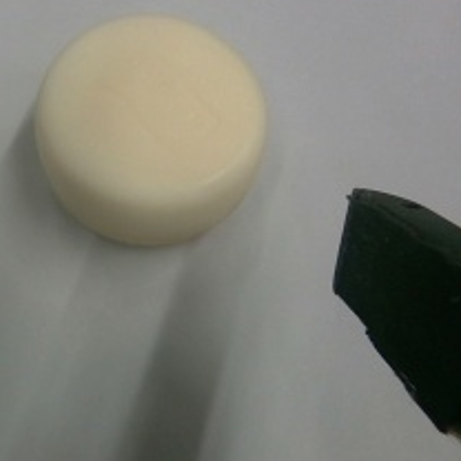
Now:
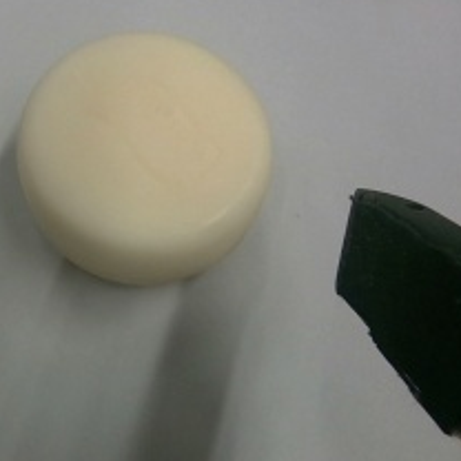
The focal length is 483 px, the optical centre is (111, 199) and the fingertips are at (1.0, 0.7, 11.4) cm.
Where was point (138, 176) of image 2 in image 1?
[143, 140]
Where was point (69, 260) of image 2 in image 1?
[80, 221]
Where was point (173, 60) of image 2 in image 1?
[177, 39]
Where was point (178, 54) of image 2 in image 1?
[181, 34]
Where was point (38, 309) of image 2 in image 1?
[49, 281]
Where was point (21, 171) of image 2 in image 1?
[38, 139]
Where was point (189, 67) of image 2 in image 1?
[191, 46]
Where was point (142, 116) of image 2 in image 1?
[148, 88]
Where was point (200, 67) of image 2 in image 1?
[202, 46]
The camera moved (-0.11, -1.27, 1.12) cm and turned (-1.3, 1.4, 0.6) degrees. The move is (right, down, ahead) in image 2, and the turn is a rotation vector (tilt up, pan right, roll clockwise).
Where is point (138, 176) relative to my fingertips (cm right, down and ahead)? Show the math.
Same point in image 1: (143, 140)
Lens distortion: small
Without the rotation = (143, 140) rotated by (1.3, -1.4, -0.6) degrees = (131, 129)
Disparity in y = 129 − 176 = -47 px
Pixels from centre = 129 − 199 = -70 px
Depth = (focal length × move down − pixels from centre × move ahead) / disparity = (483 × (-1.27) − (-70) × 1.12) / (-47) = (-613.41 − (-78.4)) / (-47) = -535.01 / (-47) = 11.4 cm
Right of the camera = (x − centre x) × depth / focal length = (138 − 111) × 11.4 / 483 = 0.6 cm
Down from the camera = (y − centre y) × depth / focal length = (176 − 199) × 11.4 / 483 = -0.5 cm
Offset = (right, down, depth) − fingertips = (0.6, -0.5, 11.4) − (1.0, 0.7, 11.4) = (-0.4, -1.2, 0.0) cm
Would the fingertips close on that exact spot? maybe
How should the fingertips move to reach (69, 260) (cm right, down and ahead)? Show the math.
Same point in image 1: (80, 221)
Lens distortion: small
Without the rotation = (80, 221) rotated by (1.3, -1.4, -0.6) degrees = (68, 210)
Disparity in y = 210 − 260 = -50 px
Pixels from centre = 210 − 199 = 11 px
Depth = (focal length × move down − pixels from centre × move ahead) / disparity = (483 × (-1.27) − 11 × 1.12) / (-50) = (-613.41 − 12.32) / (-50) = -625.73 / (-50) = 12.5 cm
Right of the camera = (x − centre x) × depth / focal length = (69 − 111) × 12.5 / 483 = -1.1 cm
Down from the camera = (y − centre y) × depth / focal length = (260 − 199) × 12.5 / 483 = 1.6 cm
Offset = (right, down, depth) − fingertips = (-1.1, 1.6, 12.5) − (1.0, 0.7, 11.4) = (-2.1, 0.9, 1.1) cm
Would the fingertips close on that exact spot? maybe
